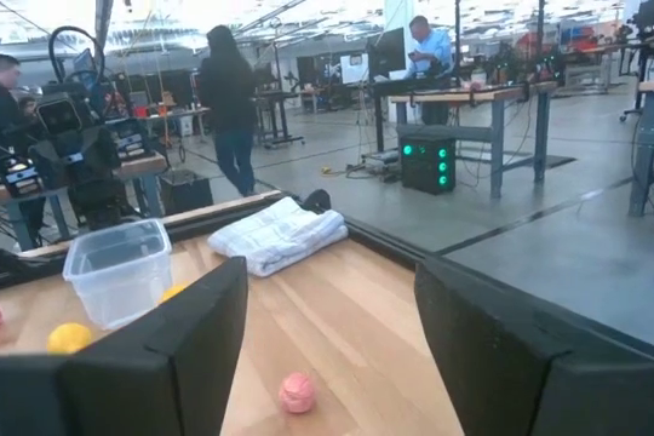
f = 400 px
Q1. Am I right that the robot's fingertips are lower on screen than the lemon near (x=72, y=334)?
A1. No.

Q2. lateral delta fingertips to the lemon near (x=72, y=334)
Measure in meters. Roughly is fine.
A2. Left 0.25 meters.

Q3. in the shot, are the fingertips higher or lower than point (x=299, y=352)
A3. Higher.

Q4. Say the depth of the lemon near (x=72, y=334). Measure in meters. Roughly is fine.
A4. 0.41 meters.

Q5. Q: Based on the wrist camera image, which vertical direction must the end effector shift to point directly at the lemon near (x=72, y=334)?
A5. Down.

